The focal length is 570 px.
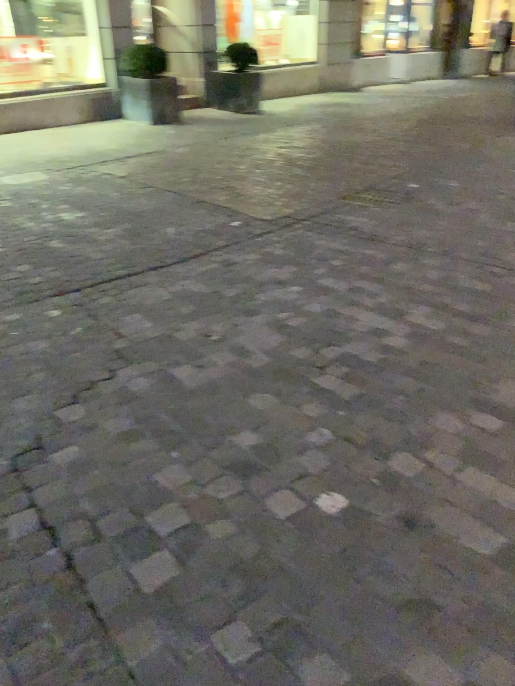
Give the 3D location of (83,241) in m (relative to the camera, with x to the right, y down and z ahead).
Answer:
(-1.19, -0.65, 3.91)

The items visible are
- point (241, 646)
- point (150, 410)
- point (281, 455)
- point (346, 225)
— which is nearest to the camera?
point (241, 646)

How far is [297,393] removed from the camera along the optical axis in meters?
2.24

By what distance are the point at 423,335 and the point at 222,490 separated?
134 centimetres

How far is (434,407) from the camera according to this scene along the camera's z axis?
2133 millimetres

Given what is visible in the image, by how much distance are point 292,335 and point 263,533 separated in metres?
1.23

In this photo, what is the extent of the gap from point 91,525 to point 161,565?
270 mm

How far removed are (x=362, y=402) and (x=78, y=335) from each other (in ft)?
4.58

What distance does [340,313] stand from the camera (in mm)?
2879

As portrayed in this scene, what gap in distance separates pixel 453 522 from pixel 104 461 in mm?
1109

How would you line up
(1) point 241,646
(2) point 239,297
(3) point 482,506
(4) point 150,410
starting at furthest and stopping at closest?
(2) point 239,297
(4) point 150,410
(3) point 482,506
(1) point 241,646

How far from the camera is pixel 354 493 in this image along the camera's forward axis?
1.74 metres

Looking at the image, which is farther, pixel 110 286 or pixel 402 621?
pixel 110 286

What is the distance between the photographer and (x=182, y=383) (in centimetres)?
233

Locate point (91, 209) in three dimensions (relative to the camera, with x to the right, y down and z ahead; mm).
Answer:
(-1318, -1010, 4539)

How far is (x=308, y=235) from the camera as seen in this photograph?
4023mm

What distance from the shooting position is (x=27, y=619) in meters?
1.39

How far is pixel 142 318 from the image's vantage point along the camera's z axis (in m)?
2.87

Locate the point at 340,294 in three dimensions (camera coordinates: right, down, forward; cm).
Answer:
(46, -22, 309)

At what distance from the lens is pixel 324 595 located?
142cm

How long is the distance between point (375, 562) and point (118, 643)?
2.20 feet

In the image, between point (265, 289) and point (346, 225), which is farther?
point (346, 225)

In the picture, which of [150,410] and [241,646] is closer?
[241,646]
